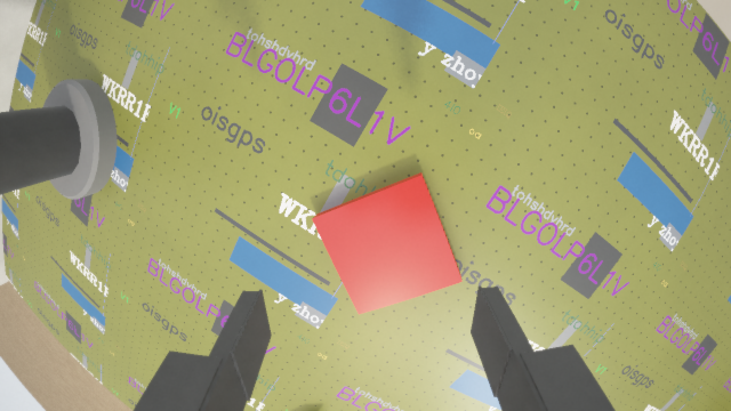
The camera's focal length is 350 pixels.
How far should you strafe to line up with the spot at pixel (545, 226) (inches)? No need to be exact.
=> right: 4
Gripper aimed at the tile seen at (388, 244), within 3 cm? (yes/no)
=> Yes.
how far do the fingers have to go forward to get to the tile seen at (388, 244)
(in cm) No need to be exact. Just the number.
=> 7
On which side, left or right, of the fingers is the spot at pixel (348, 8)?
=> left
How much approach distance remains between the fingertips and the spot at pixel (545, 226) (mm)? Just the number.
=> 68
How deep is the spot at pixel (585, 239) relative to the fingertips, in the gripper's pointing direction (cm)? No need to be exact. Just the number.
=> 6
